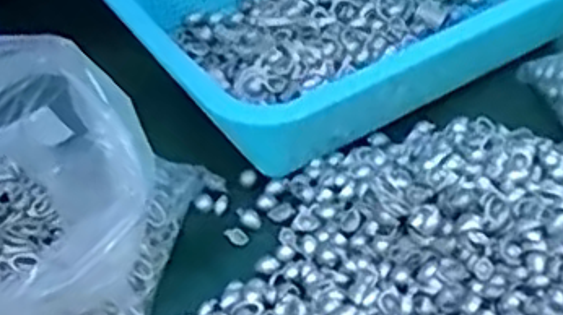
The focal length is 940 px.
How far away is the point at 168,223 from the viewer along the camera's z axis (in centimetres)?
46.7

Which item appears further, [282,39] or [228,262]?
[282,39]

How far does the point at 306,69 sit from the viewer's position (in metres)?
0.540

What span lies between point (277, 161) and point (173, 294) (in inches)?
3.58

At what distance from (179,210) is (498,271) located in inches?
6.47

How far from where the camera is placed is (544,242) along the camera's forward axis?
1.318ft

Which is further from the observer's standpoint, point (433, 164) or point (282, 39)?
point (282, 39)

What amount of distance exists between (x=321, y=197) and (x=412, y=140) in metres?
0.060

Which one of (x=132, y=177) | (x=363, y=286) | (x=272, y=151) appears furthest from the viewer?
(x=272, y=151)

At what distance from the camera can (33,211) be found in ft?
1.478

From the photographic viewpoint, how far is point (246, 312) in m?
0.426

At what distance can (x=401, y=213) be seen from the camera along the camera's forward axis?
1.439ft

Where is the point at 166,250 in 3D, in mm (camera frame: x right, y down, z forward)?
(-57, 46, 464)

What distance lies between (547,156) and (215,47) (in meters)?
0.207

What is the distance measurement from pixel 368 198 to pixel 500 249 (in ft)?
0.241

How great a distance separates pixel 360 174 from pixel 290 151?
4.1 centimetres

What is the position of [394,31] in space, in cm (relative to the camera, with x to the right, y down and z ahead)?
(6.7, -7.5, 56.4)

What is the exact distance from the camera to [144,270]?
44.5 centimetres

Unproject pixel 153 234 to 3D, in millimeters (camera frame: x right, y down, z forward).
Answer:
(-63, 38, 458)

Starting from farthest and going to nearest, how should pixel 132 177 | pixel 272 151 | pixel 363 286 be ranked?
pixel 272 151 > pixel 363 286 > pixel 132 177

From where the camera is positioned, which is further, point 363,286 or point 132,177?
point 363,286

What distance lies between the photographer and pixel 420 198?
441 millimetres

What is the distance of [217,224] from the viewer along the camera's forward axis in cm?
48.0
